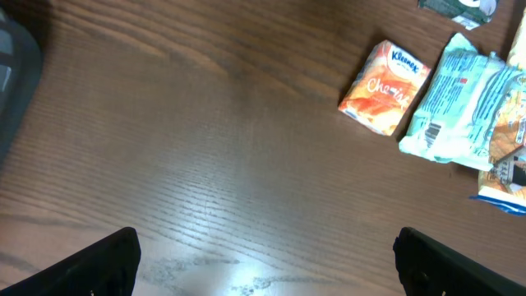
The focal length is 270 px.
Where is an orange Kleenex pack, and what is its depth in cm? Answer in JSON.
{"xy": [391, 77], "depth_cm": 24.0}
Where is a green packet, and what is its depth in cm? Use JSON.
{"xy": [475, 82], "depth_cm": 23.9}
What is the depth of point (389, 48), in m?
0.239
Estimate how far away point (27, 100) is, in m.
0.250
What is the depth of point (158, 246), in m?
0.275
